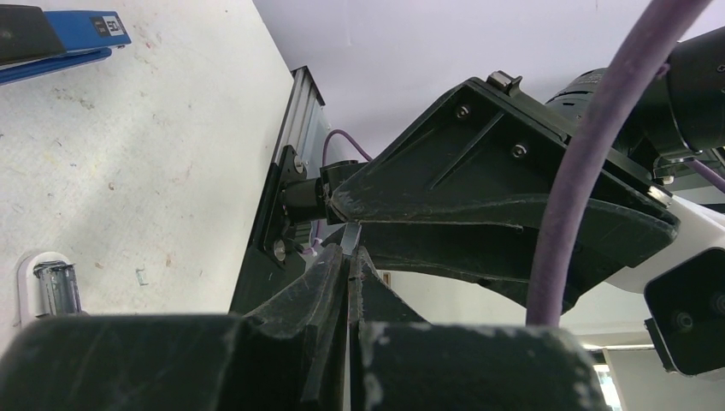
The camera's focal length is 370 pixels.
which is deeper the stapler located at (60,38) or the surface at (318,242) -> surface at (318,242)
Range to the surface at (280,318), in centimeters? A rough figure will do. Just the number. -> 8
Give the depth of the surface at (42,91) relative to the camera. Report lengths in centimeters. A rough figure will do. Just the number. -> 25
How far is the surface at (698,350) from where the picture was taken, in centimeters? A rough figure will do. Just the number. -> 14
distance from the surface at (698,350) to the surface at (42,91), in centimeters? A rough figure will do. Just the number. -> 39
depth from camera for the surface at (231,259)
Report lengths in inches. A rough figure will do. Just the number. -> 16
